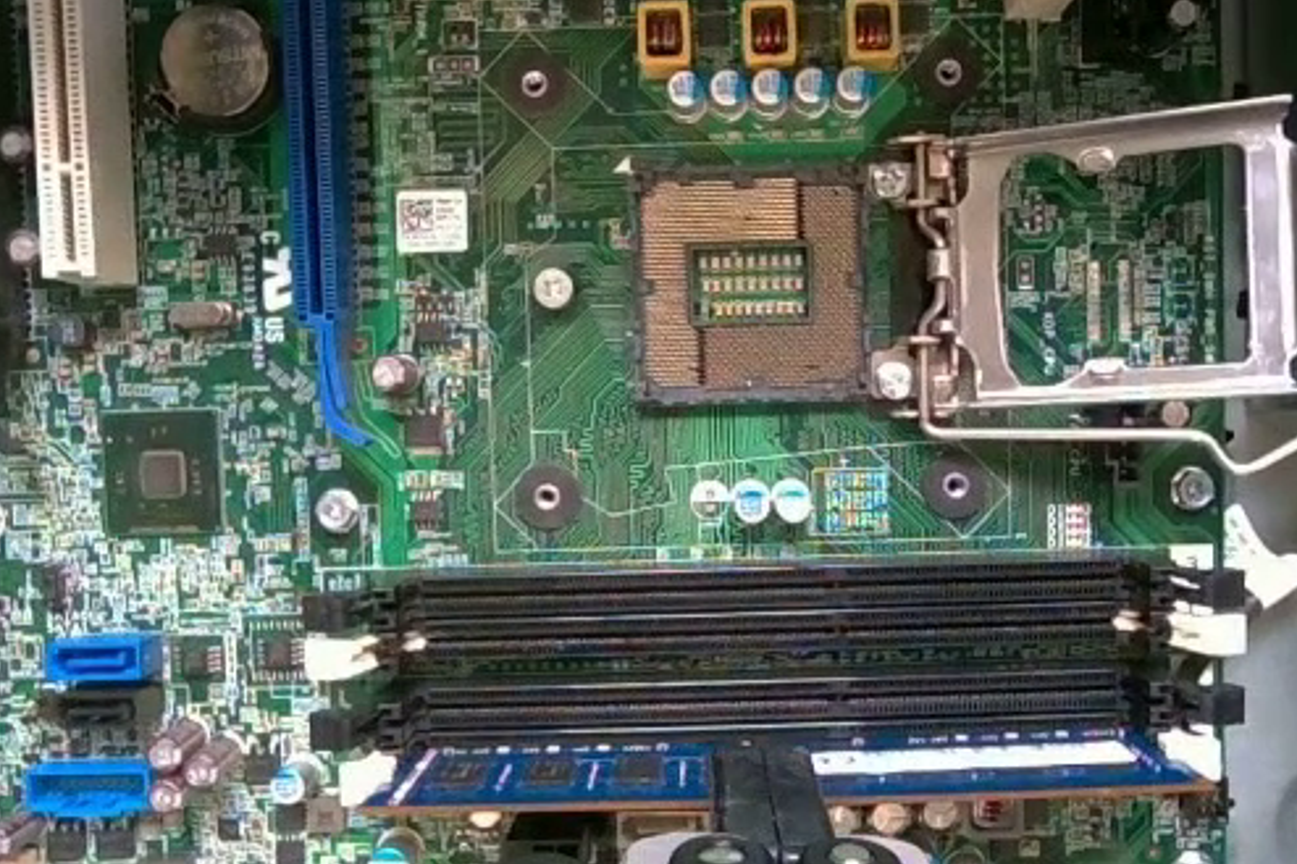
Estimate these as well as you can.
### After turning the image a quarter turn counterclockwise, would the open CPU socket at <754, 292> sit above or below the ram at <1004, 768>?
below

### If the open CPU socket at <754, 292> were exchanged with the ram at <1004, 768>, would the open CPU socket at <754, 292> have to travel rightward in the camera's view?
yes

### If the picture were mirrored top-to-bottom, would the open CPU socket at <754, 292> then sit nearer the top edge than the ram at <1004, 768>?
no

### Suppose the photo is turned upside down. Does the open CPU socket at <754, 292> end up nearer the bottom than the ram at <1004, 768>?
yes

